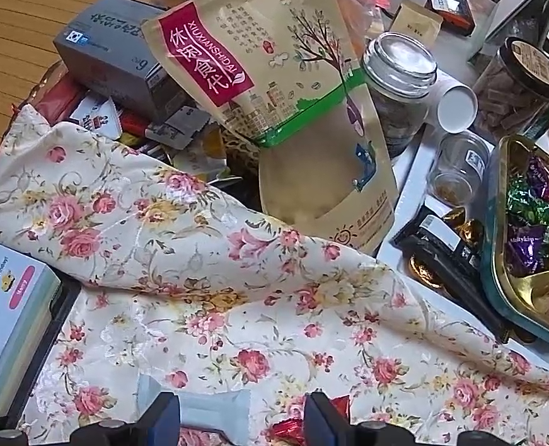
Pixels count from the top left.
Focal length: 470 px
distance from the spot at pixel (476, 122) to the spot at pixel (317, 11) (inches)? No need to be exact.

approximately 10 inches

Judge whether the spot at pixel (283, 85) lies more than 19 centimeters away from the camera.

yes

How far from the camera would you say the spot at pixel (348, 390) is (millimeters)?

approximately 343 millimeters

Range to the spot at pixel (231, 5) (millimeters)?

approximately 308 millimeters

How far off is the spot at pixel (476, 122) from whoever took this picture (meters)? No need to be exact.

approximately 0.50 meters

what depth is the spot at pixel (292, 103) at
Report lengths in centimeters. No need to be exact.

approximately 32 centimeters

